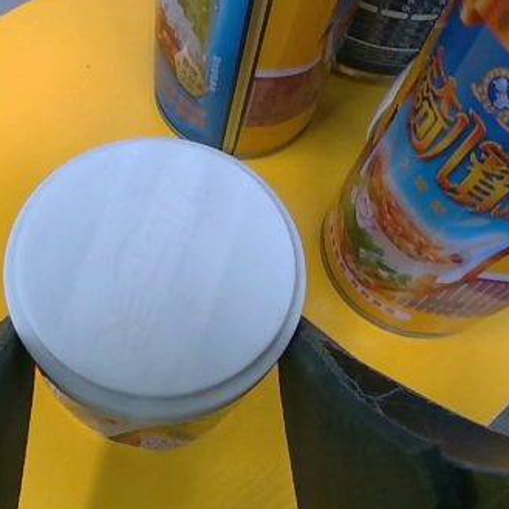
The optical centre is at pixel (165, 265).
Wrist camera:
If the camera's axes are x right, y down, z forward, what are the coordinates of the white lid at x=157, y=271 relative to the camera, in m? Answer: (-0.002, 0.001, 0.124)
